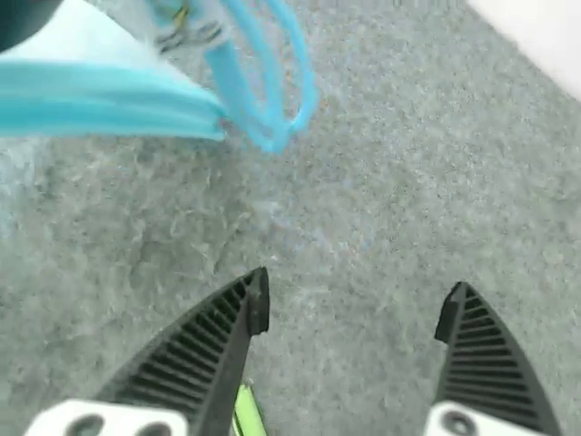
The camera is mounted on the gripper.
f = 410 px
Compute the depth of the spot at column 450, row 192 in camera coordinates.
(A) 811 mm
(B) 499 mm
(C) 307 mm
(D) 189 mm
C

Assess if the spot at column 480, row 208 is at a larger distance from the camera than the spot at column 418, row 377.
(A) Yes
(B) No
A

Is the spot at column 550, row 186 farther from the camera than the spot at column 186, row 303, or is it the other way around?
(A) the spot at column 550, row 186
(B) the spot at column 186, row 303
A

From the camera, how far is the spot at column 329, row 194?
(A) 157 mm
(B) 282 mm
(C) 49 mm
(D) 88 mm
B

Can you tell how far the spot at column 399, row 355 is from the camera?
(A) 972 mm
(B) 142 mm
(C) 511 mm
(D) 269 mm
D

